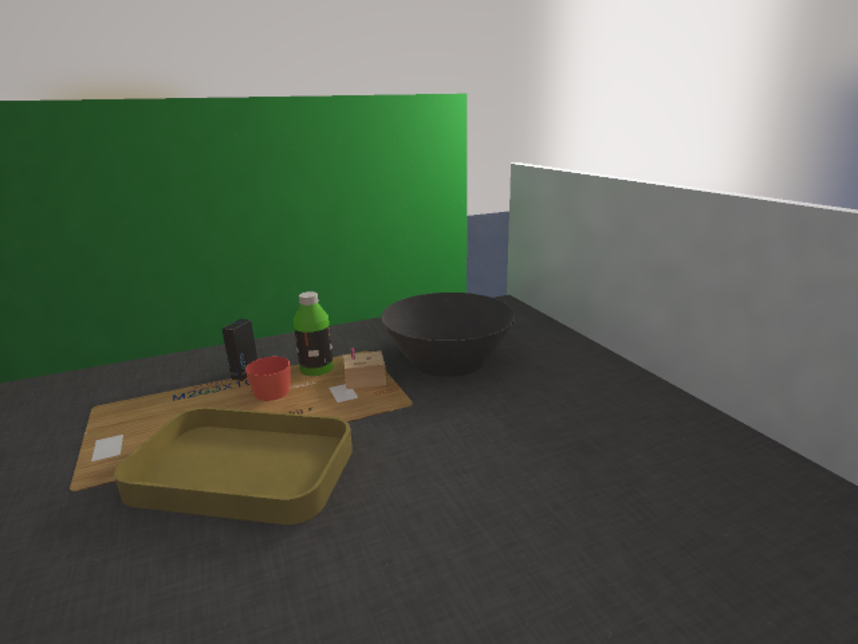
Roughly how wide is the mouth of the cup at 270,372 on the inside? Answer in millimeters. 66 mm
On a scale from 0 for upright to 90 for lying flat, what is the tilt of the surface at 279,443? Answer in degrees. 90°
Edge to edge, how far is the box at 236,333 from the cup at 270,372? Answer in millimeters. 40 mm
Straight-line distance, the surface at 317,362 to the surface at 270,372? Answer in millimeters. 77 mm
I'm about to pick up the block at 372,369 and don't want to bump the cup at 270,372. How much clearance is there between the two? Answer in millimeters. 85 mm
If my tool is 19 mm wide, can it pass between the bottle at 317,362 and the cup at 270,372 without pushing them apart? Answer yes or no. yes
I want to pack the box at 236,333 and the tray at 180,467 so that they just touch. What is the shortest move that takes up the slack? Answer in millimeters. 140 mm
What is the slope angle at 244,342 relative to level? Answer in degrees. 90°
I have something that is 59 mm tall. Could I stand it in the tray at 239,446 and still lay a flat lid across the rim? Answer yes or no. no
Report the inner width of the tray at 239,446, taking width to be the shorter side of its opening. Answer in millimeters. 157 mm
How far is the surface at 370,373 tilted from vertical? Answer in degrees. 1°
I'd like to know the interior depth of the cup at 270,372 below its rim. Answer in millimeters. 45 mm
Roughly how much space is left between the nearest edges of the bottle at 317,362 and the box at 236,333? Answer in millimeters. 73 mm
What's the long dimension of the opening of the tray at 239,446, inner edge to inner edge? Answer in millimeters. 244 mm
